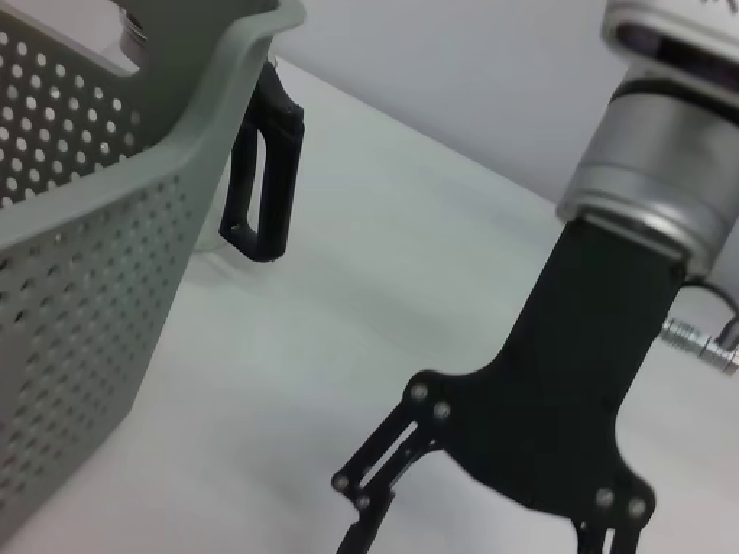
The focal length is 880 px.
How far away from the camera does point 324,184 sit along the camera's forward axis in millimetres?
690

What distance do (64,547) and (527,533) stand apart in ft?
0.72

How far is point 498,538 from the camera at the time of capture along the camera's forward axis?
1.367 feet

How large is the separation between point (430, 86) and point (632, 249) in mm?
646

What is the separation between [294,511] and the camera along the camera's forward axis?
0.38 m

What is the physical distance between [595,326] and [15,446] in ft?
0.60

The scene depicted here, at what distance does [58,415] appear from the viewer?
0.941 ft

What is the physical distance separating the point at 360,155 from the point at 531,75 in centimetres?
20.8

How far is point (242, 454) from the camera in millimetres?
396

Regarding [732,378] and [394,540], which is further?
[732,378]

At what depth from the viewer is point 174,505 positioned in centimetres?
35.5

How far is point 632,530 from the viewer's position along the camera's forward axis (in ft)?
0.89

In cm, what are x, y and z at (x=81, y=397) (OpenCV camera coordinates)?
(-9.9, 4.1, 29.9)

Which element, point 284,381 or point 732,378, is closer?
point 284,381

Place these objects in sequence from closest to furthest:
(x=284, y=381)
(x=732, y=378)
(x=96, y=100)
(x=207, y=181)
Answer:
(x=207, y=181) → (x=96, y=100) → (x=284, y=381) → (x=732, y=378)

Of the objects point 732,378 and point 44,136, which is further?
point 732,378

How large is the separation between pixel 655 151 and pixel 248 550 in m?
0.21

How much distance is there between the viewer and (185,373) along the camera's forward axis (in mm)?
429

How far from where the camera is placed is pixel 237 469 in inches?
15.22

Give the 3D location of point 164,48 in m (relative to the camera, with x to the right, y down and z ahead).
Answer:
(-0.082, -0.091, 0.353)

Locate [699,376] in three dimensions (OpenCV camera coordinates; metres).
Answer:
(0.242, 0.074, 0.661)

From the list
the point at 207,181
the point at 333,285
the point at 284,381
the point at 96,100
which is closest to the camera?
the point at 207,181

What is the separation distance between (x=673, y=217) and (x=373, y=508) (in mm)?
137
